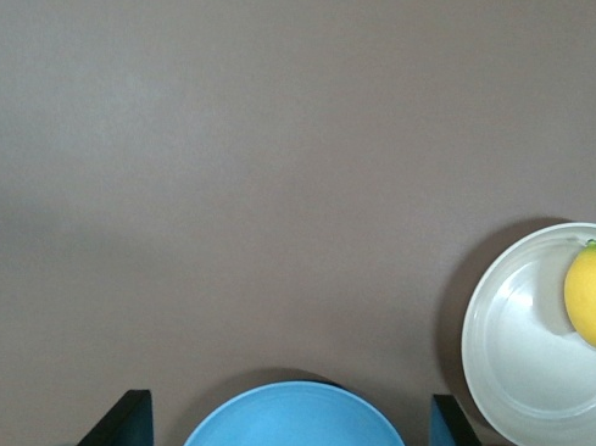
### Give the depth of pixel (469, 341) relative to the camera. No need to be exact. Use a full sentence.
The scene depth at pixel (469, 341) is 382mm.

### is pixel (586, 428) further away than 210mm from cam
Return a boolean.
true

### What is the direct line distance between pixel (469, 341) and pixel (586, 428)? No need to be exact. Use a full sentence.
Going straight from pixel (469, 341) to pixel (586, 428) covers 134mm.

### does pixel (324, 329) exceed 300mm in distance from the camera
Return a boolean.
true

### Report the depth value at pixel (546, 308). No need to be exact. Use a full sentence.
Along the camera's viewing axis, pixel (546, 308) is 391mm out.

